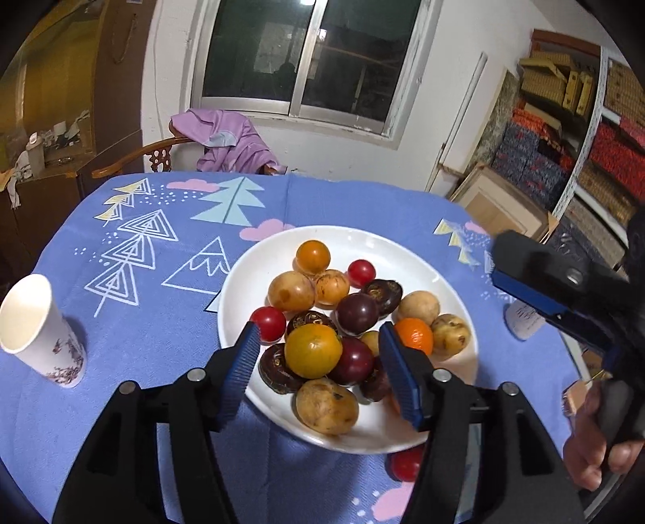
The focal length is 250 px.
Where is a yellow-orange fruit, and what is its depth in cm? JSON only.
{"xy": [312, 351], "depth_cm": 14.8}
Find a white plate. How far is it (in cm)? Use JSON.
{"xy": [404, 250], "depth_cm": 30.7}
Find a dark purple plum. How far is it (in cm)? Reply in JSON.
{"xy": [357, 313], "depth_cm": 20.9}
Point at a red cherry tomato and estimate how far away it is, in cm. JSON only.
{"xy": [407, 464], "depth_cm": 12.9}
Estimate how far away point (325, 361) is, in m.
0.150
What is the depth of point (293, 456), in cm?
14.2
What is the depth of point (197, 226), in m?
0.305
